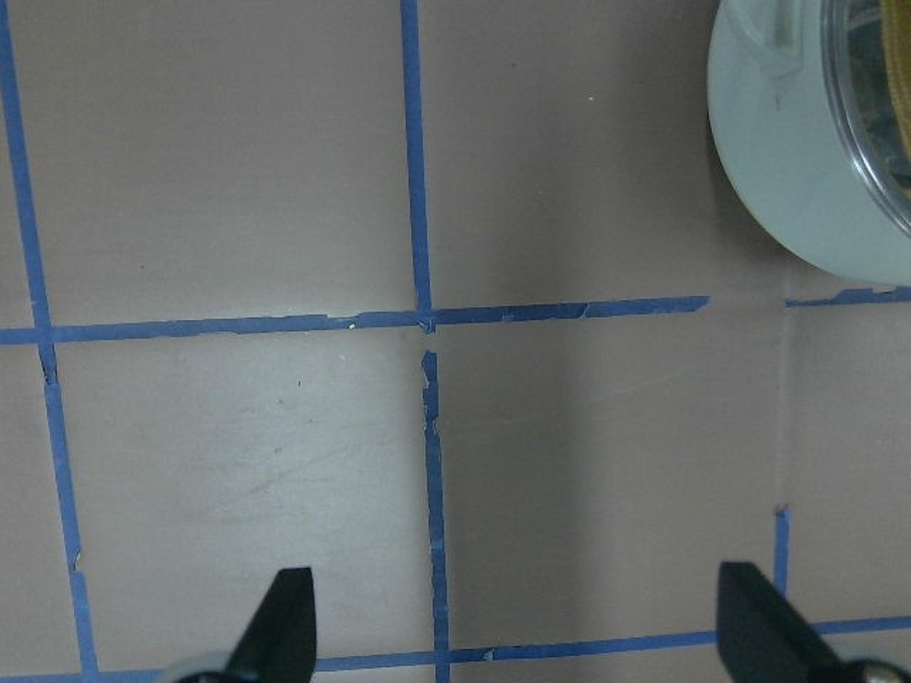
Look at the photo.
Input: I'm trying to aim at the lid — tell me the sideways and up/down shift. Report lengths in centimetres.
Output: right 17.0, then up 15.5
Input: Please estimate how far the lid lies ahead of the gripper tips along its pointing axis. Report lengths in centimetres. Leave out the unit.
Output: 14.2
